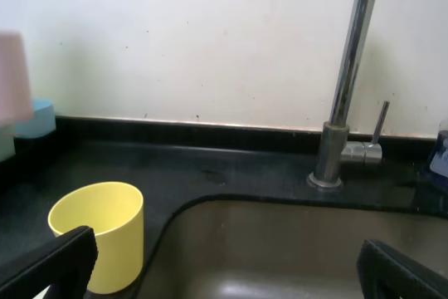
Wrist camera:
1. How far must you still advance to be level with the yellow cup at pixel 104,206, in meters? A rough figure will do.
0.14 m from the fingertips.
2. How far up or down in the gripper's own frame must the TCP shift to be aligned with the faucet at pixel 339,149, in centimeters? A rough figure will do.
The TCP, moving up or down in the gripper frame to center on the faucet at pixel 339,149, needs to go 12 cm down.
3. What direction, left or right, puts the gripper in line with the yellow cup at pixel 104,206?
Going by the photo, left.
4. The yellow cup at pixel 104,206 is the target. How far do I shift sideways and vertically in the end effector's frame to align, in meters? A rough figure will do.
The alignment correction needed for the yellow cup at pixel 104,206 in the gripper's frame is 0.13 m to the left and 0.11 m down.
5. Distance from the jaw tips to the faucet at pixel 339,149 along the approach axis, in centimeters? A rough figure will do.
29 cm ahead.
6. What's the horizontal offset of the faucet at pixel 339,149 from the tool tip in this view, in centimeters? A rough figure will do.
For the faucet at pixel 339,149: 16 cm to the right.
